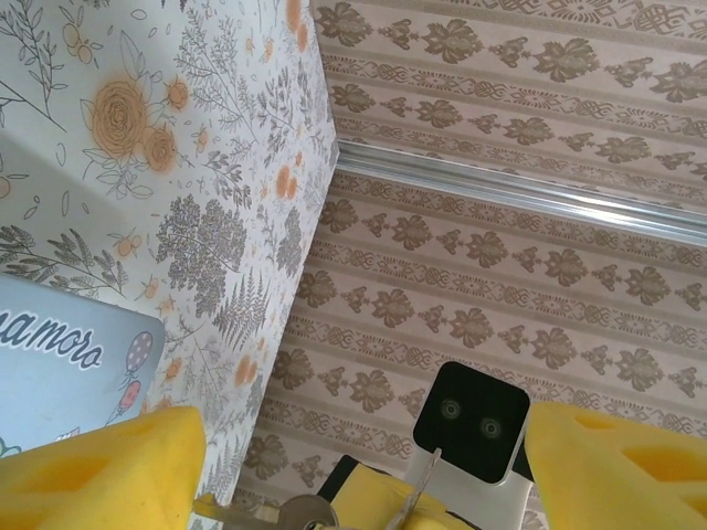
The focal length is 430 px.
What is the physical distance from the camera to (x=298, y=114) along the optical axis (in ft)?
1.698

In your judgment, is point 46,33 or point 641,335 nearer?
point 46,33

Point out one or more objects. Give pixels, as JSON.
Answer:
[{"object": "key", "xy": [422, 483]}]

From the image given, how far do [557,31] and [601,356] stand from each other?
49.3 cm

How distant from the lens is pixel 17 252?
0.196m

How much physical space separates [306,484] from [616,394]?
506mm

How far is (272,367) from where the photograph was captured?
66.0 centimetres

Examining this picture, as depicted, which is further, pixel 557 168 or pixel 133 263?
pixel 557 168

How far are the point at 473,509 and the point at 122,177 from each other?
0.252m

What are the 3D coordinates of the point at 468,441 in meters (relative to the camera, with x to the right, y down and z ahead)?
(0.047, 0.074, 0.180)

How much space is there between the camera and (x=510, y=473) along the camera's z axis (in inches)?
6.99

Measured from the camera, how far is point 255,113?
40.3cm

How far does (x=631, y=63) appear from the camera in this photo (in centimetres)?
48.1

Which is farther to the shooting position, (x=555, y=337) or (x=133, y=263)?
(x=555, y=337)

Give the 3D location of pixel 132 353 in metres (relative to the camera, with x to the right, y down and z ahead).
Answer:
(-0.091, 0.036, 0.173)

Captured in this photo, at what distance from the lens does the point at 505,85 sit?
563 millimetres

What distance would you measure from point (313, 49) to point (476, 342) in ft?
1.642

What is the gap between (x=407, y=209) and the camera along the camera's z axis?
78.6cm
